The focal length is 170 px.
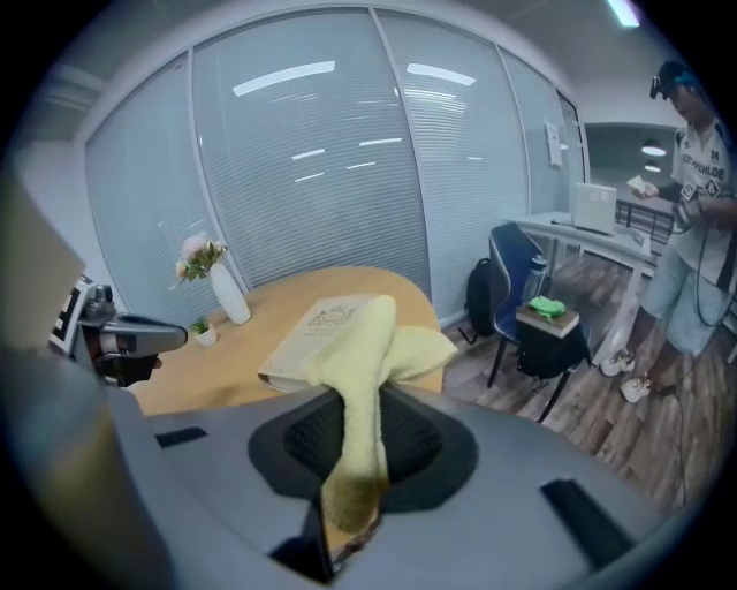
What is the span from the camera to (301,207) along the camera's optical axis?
766mm

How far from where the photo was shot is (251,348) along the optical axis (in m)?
0.35

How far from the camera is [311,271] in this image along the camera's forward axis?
0.82 metres

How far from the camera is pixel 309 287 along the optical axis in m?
0.63

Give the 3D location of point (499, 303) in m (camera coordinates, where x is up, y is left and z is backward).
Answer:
(-0.029, -0.509, -0.595)

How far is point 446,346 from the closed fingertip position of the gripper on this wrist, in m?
0.06

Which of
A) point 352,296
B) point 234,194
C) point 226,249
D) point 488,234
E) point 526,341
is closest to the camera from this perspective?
point 352,296

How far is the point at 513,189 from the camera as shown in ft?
3.31

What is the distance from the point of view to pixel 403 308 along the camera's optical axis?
0.38 meters

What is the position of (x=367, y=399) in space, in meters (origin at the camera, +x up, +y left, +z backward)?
(-0.058, 0.002, -0.089)

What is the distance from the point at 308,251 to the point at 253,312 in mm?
443

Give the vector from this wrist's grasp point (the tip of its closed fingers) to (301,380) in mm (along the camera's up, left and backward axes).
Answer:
(-55, 81, -93)

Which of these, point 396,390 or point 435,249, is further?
point 435,249

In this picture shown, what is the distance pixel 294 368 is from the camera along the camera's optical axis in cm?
22.1

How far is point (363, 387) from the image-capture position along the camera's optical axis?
0.09 meters

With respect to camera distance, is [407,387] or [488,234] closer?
[407,387]

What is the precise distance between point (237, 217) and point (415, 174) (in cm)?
95.6

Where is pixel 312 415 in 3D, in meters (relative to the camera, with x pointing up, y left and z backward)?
(-0.052, 0.025, -0.065)

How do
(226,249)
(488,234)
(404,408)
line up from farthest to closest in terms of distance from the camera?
(488,234) > (226,249) > (404,408)

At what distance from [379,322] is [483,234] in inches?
53.54

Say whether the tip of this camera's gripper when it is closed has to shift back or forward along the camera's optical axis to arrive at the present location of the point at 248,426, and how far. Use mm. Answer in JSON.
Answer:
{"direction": "back", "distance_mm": 61}

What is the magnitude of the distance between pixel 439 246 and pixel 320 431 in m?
1.14

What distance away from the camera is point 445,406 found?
6.8 cm

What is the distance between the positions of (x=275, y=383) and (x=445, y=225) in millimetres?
1137

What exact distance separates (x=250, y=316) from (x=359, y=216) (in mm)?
689

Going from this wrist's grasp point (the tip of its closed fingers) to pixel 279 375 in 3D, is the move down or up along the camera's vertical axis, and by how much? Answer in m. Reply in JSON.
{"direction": "down", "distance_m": 0.057}

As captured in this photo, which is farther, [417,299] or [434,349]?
[417,299]
